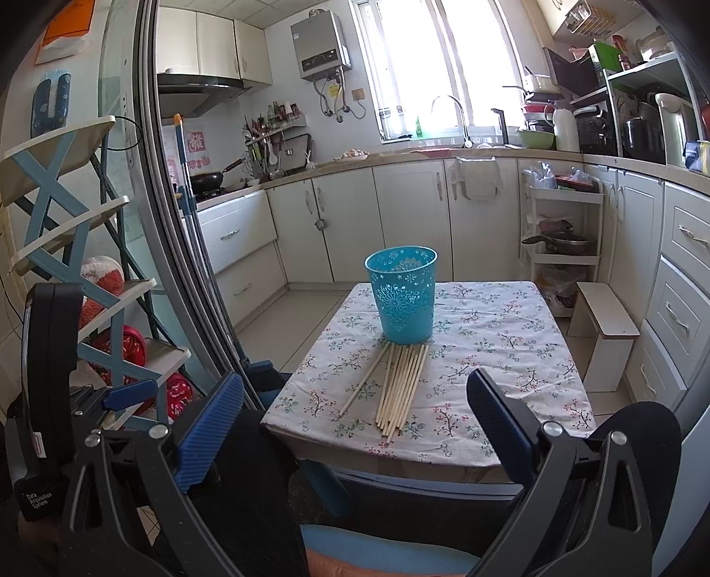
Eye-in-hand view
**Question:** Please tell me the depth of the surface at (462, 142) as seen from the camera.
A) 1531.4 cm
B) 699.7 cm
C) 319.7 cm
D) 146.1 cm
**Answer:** D

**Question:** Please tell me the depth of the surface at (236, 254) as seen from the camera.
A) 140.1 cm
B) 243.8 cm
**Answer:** A

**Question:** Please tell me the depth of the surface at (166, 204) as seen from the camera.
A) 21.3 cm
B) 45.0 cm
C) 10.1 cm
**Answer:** B

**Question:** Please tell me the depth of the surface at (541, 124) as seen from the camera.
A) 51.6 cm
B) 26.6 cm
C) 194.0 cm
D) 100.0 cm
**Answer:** D

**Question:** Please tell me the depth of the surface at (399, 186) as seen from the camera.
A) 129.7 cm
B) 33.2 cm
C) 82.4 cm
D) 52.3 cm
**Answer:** A

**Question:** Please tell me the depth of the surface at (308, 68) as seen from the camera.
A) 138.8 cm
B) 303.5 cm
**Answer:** A

